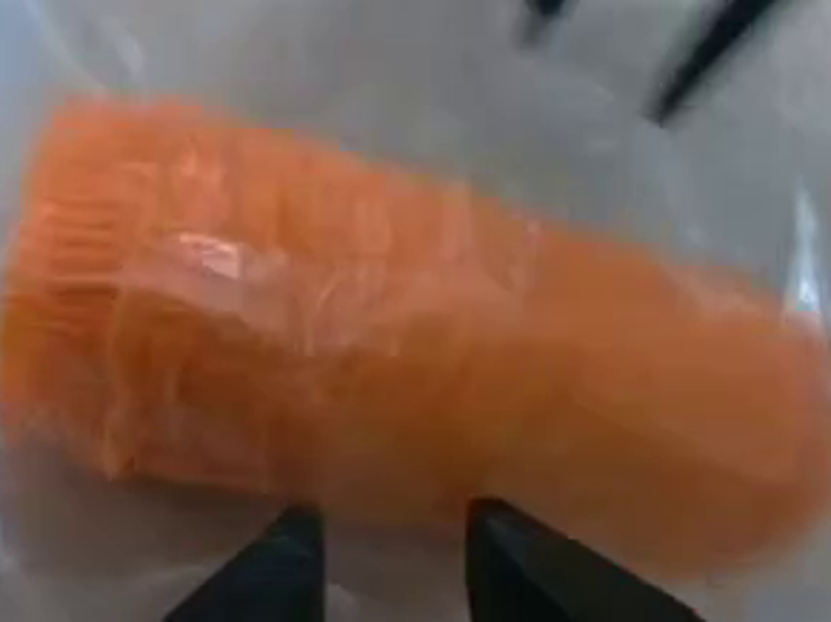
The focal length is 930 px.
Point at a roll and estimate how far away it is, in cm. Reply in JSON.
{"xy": [412, 380], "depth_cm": 10.2}
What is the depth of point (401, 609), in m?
0.133
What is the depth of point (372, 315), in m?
0.102
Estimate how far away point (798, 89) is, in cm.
22.3
